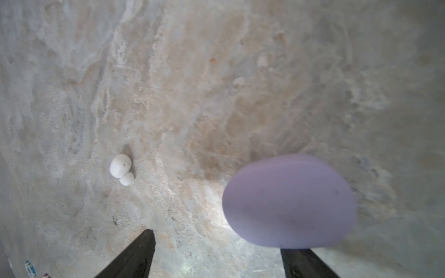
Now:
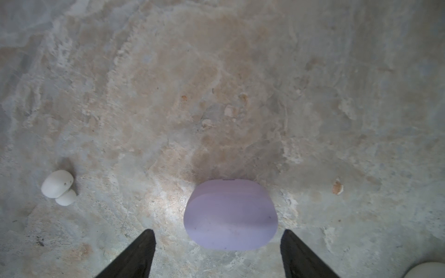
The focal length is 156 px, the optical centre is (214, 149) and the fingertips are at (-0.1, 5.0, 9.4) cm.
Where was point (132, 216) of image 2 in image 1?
[176, 198]
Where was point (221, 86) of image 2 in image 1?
[250, 34]
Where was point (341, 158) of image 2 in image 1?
out of view
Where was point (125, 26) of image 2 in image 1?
[158, 11]
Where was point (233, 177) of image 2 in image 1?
[280, 146]
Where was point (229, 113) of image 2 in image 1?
[264, 63]
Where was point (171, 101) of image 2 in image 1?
[200, 68]
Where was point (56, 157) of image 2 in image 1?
[121, 144]
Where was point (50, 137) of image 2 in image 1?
[116, 128]
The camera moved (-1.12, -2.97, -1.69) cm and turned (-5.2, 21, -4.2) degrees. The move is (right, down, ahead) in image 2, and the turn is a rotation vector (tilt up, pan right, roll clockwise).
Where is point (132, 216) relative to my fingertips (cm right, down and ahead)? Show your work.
Match in image 1: (176, 198)
Lens distortion: small
Without the rotation = (176, 198) rotated by (5.2, -21, 4.2) degrees = (104, 184)
Shift in y = 184 - 216 = -32 px
Pixels from centre = 184 - 149 = 35 px
Depth = (focal length × move down - pixels from centre × move ahead) / shift = (156 × (-2.97) - 35 × (-1.69)) / (-32) = (-463.32 - (-59.15)) / (-32) = -404.17 / (-32) = 12.6 cm
Right of the camera ≈ -6.6 cm
Down from the camera ≈ 5.0 cm
Offset = (right, down, depth) - fingertips = (-6.6, 5.0, 12.6) - (-0.1, 5.0, 9.4) = (-6.5, 0.0, 3.2) cm
Between the fingers? no
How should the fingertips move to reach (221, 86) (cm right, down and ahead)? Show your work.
Match in image 1: (250, 34)
Lens distortion: small
Without the rotation = (250, 34) rotated by (5.2, -21, 4.2) degrees = (202, 15)
Shift in y = 15 - 86 = -71 px
Pixels from centre = 15 - 149 = -134 px
Depth = (focal length × move down - pixels from centre × move ahead) / shift = (156 × (-2.97) - (-134) × (-1.69)) / (-71) = (-463.32 - 226.46) / (-71) = -689.78 / (-71) = 9.7 cm
Right of the camera ≈ 0.4 cm
Down from the camera ≈ -3.7 cm
Offset = (right, down, depth) - fingertips = (0.4, -3.7, 9.7) - (-0.1, 5.0, 9.4) = (0.5, -8.7, 0.3) cm
Between the fingers? no
